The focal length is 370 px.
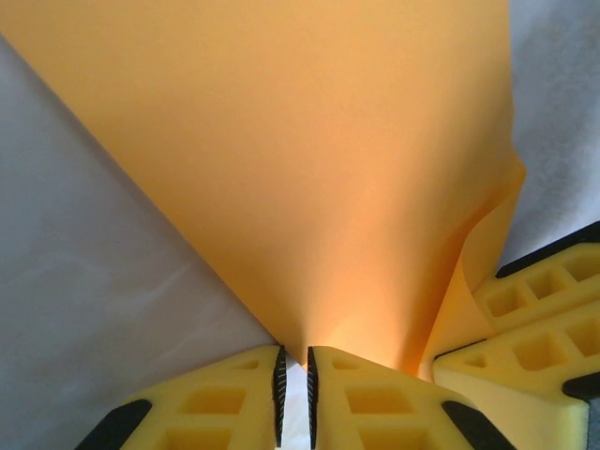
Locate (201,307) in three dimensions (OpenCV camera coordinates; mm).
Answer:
(-20, 17, 78)

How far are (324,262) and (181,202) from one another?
1.57 inches

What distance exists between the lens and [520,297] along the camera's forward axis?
0.111 metres

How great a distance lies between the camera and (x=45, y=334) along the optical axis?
0.063m

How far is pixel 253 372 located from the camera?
7.4cm

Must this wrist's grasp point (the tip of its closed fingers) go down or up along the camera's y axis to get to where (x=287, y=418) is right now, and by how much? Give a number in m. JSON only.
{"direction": "down", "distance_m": 0.020}

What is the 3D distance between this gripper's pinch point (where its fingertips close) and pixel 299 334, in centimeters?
0.7

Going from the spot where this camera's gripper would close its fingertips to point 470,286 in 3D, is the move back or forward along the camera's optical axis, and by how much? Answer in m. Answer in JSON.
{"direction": "forward", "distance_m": 0.029}

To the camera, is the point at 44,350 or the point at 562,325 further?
the point at 562,325

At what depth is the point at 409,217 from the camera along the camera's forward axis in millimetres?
106

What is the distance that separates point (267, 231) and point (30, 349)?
0.157 ft

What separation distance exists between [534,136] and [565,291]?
0.058m

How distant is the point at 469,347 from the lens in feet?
0.352

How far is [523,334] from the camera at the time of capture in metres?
0.098

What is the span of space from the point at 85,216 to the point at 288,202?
0.039 meters

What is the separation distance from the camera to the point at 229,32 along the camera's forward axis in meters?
0.064

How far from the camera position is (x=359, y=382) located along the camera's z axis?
0.070 meters

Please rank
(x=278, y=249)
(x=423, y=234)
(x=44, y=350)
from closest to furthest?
(x=44, y=350) → (x=278, y=249) → (x=423, y=234)

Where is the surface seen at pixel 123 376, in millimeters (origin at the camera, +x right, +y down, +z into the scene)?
(-34, 30, 73)

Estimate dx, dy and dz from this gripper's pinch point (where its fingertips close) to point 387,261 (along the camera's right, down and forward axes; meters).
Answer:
(0.026, -0.025, 0.012)

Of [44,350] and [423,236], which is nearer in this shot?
[44,350]

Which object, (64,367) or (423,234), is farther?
(423,234)

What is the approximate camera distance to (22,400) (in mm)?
64

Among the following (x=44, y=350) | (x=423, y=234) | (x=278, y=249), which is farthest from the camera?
(x=423, y=234)

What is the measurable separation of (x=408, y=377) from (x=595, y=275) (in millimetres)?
68

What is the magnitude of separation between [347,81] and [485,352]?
81mm

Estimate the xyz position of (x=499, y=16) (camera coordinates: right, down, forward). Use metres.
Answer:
(0.056, -0.058, 0.100)
